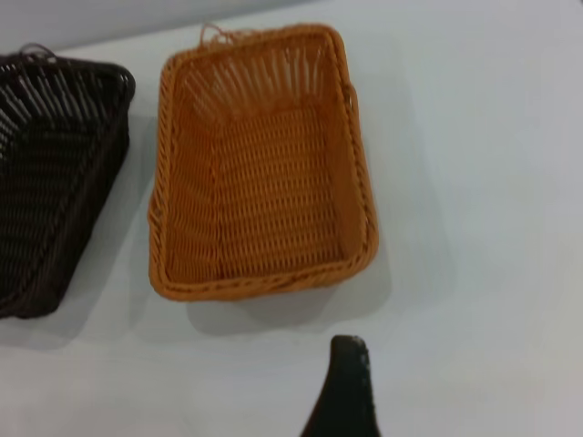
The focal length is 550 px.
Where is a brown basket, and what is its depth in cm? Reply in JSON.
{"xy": [260, 174], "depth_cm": 58.8}
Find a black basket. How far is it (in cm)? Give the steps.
Position in the image: (55, 174)
Edge pixels: (67, 58), (67, 288)
Apparent span = 288 - 58 = 230 px
Actual span ~ 26.3 cm
Depth = focal length * actual span / apparent span = 550 * 26.3 / 230 = 62.9 cm
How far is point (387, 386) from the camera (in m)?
0.461
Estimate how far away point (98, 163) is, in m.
0.561
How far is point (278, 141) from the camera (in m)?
0.607
